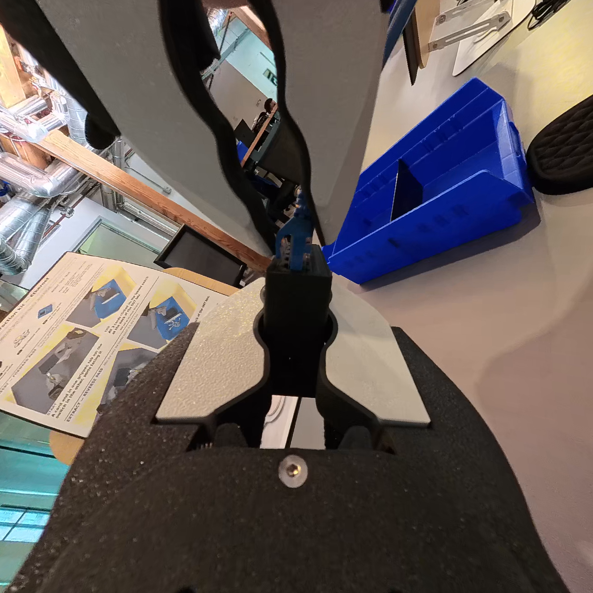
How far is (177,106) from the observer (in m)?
0.06

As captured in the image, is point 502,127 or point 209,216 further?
point 502,127

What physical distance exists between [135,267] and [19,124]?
2.89 metres

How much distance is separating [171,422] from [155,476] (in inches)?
0.57

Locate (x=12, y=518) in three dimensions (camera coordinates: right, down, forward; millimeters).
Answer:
(-5202, 4065, 4557)

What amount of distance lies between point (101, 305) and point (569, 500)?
62.3 centimetres

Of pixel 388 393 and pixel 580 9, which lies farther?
pixel 580 9

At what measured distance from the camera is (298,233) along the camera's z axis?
88 millimetres

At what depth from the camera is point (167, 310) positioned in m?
0.46

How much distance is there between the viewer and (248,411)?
0.07 metres

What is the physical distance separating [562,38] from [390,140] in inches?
16.81

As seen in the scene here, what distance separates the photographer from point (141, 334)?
17.00 inches

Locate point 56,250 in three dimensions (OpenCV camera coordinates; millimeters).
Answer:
(-3088, -589, 3196)

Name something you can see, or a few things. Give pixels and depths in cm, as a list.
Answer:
- switch (298,301): 8.9 cm

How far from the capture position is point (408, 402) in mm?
67

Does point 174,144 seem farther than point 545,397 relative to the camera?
No

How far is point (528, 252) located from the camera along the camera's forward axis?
27.7cm

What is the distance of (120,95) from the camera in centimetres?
6.0
